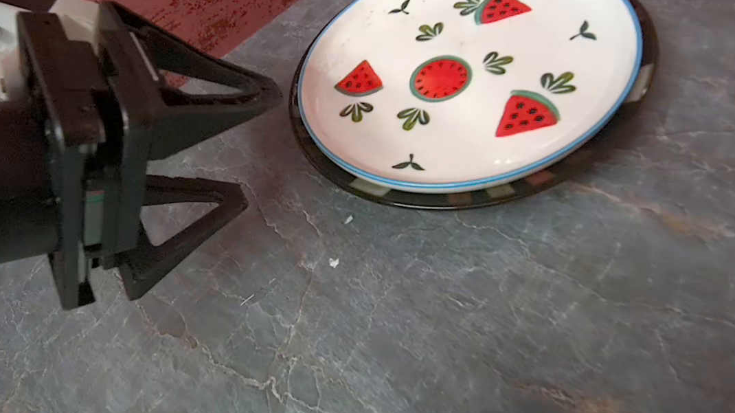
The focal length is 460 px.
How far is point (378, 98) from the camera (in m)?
0.310
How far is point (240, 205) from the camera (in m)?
0.261
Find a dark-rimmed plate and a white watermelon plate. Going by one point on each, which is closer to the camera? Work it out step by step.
Dark-rimmed plate: pixel (453, 197), depth ~ 24.4 cm
White watermelon plate: pixel (467, 72), depth ~ 29.9 cm
Depths: 24.4 < 29.9
Answer: dark-rimmed plate
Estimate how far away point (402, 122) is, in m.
0.292
